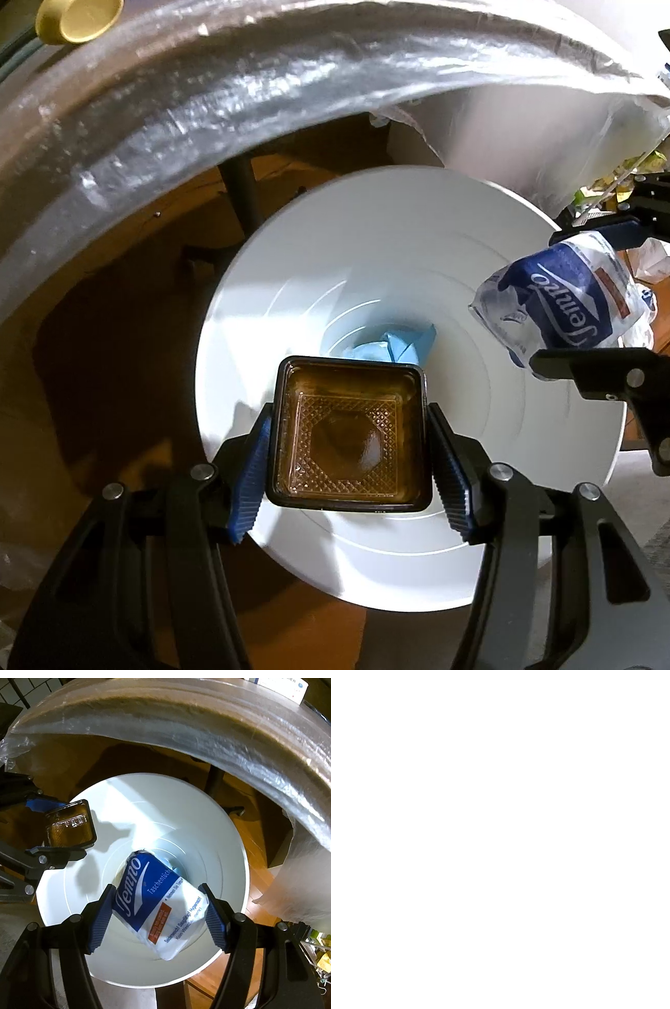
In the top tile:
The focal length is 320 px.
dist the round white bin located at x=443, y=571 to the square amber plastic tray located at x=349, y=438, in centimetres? 12.6 cm
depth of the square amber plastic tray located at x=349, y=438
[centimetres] 11.0 cm
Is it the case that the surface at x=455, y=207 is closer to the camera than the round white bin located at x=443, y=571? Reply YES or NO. NO
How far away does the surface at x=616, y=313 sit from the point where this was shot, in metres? 0.091 m
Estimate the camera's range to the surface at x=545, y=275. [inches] 3.9 in
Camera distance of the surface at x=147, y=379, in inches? 30.7 in
